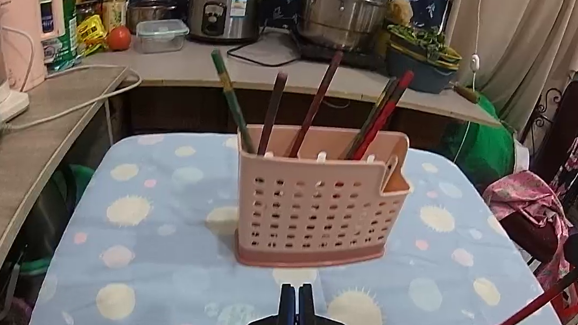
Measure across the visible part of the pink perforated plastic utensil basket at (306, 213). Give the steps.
Physical span ≈ 15.7 cm
Edges: (322, 265), (327, 128)
Apparent span = √((327 - 322)² + (265 - 128)²) = 137 px
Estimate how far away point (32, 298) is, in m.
0.452
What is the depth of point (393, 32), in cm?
84.2
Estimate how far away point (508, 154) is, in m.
1.054
